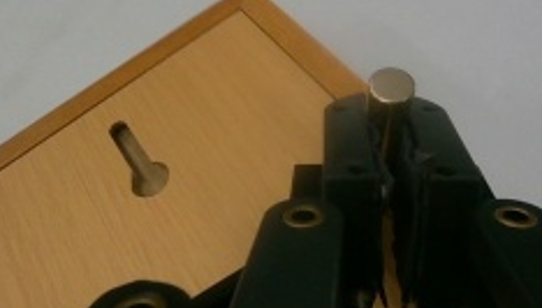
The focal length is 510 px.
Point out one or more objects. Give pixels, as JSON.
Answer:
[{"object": "small metal pin", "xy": [392, 84]}]

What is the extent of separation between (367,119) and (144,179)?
2.26 inches

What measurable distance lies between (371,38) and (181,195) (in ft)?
0.436

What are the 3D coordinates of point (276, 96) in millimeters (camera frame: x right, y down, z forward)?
(2, -14, 125)

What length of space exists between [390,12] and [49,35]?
0.542ft

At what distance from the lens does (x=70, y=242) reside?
0.379 ft

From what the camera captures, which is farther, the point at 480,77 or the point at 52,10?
the point at 52,10

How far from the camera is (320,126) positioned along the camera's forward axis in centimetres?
11.6

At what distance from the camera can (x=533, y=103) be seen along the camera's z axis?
0.176 meters

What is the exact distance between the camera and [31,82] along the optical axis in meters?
0.234

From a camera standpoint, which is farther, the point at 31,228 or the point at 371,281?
the point at 31,228

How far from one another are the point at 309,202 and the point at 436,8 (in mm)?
181

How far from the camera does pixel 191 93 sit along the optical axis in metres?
0.134

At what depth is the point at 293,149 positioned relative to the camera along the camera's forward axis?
0.372 ft

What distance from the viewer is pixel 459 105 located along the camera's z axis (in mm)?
182

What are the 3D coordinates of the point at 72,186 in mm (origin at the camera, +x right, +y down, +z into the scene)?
(-46, 7, 126)

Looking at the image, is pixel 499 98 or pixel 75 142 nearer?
pixel 75 142

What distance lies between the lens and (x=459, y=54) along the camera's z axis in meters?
0.199
